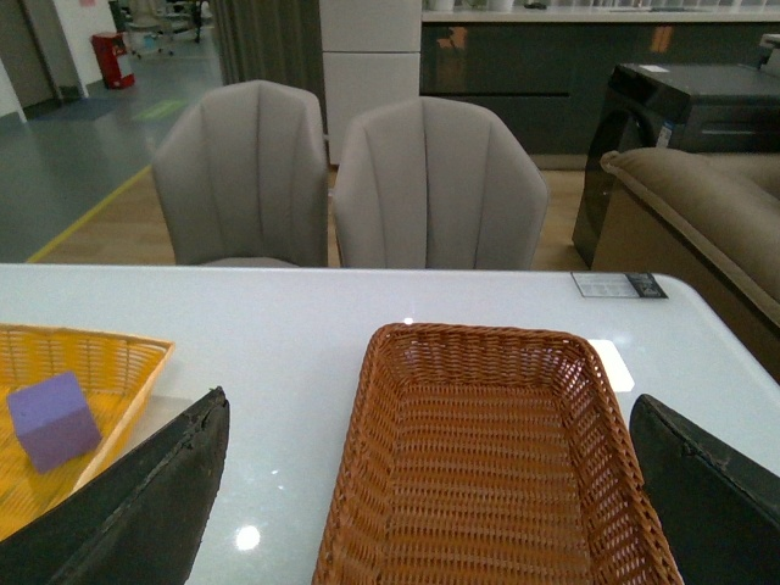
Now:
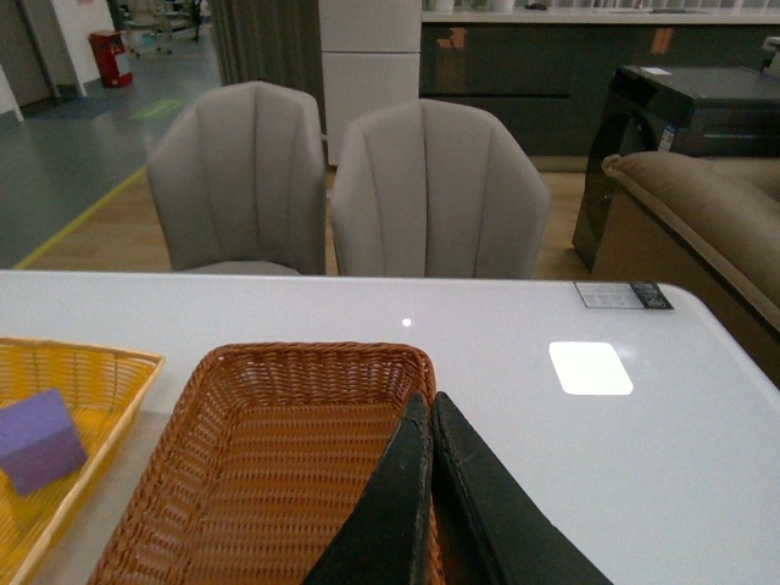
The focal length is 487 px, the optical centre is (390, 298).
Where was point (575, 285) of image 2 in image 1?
[572, 276]
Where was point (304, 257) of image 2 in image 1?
[306, 254]
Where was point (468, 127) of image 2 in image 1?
[468, 123]
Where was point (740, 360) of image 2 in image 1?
[733, 347]
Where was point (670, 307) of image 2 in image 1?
[665, 296]
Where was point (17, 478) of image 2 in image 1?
[36, 456]
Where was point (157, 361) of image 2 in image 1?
[168, 347]
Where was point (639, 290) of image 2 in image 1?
[634, 280]
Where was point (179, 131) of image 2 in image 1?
[184, 129]
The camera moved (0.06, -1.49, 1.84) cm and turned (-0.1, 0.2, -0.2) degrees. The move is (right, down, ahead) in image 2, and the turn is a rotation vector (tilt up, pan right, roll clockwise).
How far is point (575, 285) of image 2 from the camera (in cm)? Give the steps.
In image 1: (572, 276)
Lens distortion: small
Without the rotation = (572, 276) rotated by (0.1, -0.2, 0.2) degrees = (570, 276)
Disparity in y = 276 - 285 = -9 px, too small to triangulate
Estimated depth ≈ 80.6 cm
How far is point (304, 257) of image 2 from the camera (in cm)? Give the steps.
In image 1: (306, 254)
Lens distortion: small
Without the rotation = (306, 254) rotated by (0.1, -0.2, 0.2) degrees = (304, 253)
Disparity in y = 253 - 257 = -4 px, too small to triangulate
Estimated depth ≈ 119.9 cm
